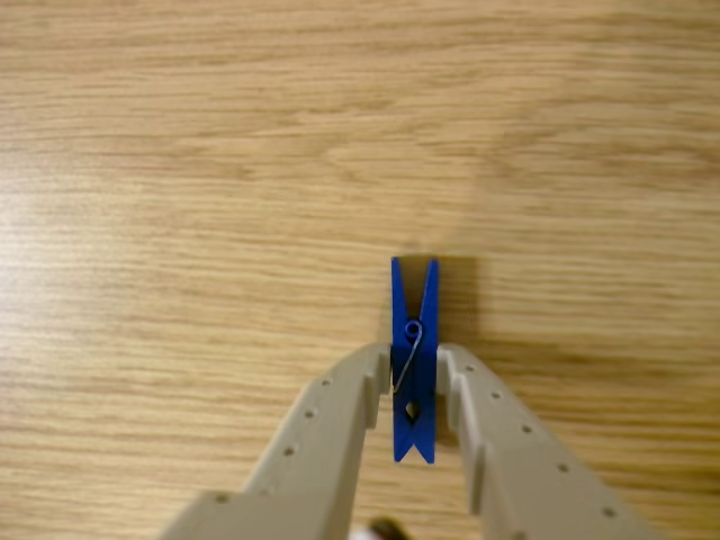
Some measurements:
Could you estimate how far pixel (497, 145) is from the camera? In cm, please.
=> Roughly 12.5 centimeters.
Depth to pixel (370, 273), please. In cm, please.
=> 13.1 centimeters or so.
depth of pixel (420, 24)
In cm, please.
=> 12.7 centimeters.
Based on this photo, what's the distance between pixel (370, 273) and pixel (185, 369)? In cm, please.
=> Around 5.9 centimeters.
